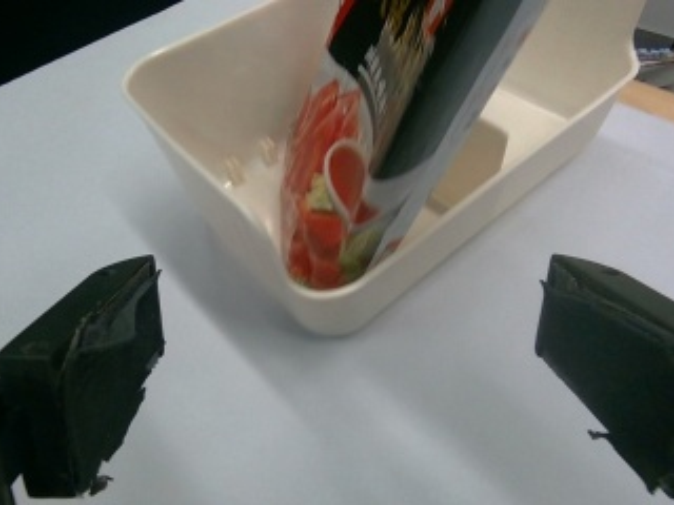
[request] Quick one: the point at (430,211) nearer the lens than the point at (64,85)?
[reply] yes
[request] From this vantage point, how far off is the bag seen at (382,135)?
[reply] roughly 14.2 centimetres
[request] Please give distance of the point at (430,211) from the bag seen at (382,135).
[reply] roughly 11.6 centimetres
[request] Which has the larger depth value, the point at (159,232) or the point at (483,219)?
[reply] the point at (159,232)
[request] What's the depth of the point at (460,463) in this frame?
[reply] roughly 18.2 centimetres
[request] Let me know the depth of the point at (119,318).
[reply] roughly 7.4 centimetres
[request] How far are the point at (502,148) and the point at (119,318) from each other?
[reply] roughly 18.0 centimetres
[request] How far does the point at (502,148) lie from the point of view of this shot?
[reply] roughly 20.6 centimetres
